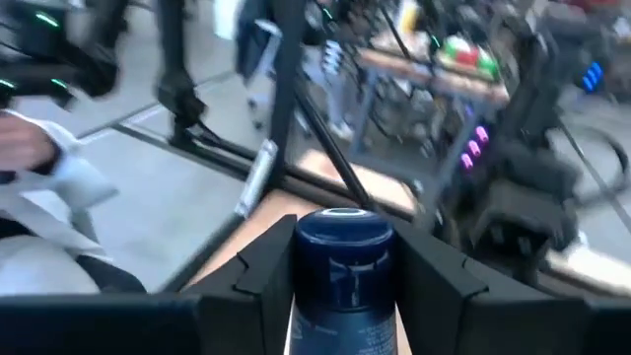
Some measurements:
**Point (377,335) and the tube at (344,278): distance?**
about 0.02m

**The tube at (344,278) is how far from the camera?**
about 0.08m

**camera to point (433,149) distance pls**
about 2.42m

**I'd like the distance from the camera to point (173,216).**
about 1.69m

**Quick one: depth of point (215,69)?**
about 3.41m

**Need depth of point (105,137) from the camera.**
about 2.18m

